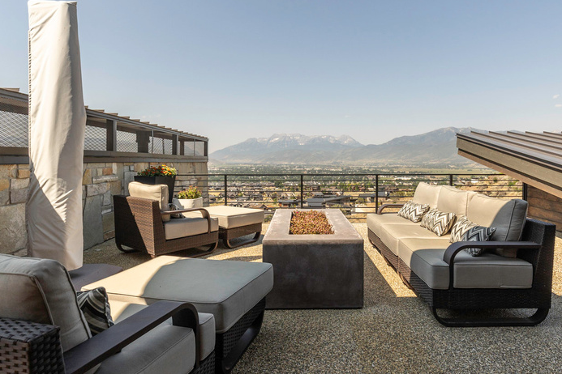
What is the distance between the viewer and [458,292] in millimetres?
2450

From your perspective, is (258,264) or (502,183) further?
(502,183)

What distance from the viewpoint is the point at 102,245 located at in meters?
5.00

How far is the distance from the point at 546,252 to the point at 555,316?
59 cm

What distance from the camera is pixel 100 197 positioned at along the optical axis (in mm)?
4971

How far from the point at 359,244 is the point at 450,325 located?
32.8 inches

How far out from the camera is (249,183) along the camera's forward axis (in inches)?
304

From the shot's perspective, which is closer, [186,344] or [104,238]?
[186,344]

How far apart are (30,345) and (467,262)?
2482 mm

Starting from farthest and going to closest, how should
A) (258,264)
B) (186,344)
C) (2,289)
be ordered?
(258,264) > (186,344) > (2,289)

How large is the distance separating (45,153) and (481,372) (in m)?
2.95

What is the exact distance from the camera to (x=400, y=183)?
24.9 ft

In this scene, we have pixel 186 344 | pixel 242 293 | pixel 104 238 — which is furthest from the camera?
pixel 104 238

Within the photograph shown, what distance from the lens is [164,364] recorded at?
135cm

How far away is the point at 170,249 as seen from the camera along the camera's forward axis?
4.18 metres

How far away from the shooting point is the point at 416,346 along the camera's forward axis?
220 cm

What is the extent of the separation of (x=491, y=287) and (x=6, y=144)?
439cm

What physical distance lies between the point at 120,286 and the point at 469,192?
10.3 ft

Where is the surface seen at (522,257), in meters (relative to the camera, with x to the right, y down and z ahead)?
(1.83, 0.53, 2.48)

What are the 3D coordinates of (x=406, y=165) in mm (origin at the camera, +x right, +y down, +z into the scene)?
(29557, -5166, 76839)

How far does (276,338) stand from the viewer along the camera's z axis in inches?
94.1

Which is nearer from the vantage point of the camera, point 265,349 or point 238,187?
point 265,349

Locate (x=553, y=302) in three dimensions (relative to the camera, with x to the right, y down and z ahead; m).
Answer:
(2.33, 0.98, 2.81)
